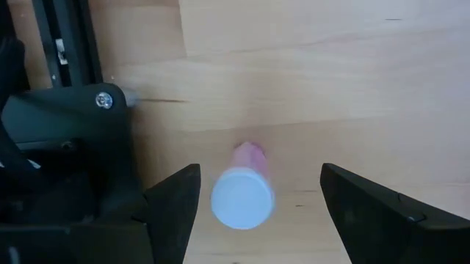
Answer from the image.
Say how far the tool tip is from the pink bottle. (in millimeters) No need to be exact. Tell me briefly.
About 14 mm from the pink bottle.
